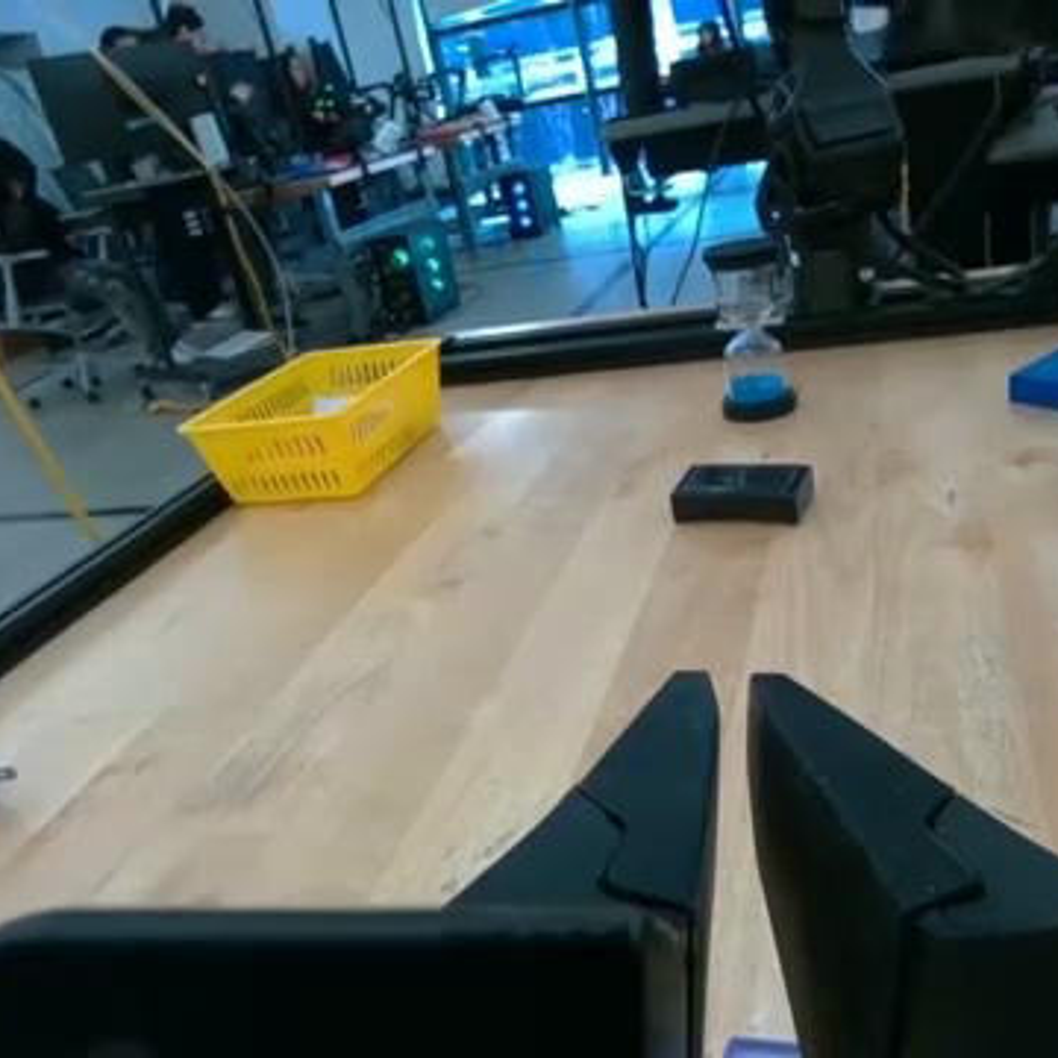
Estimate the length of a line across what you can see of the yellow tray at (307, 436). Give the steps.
Actual size: about 15.5 cm
Opposite edges: (193, 442), (438, 411)
Apparent size = sqrt((438 - 193)^2 + (442 - 411)^2) = 247 px
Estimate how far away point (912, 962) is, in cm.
5.8
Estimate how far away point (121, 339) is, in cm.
433.9
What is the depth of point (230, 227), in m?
3.67
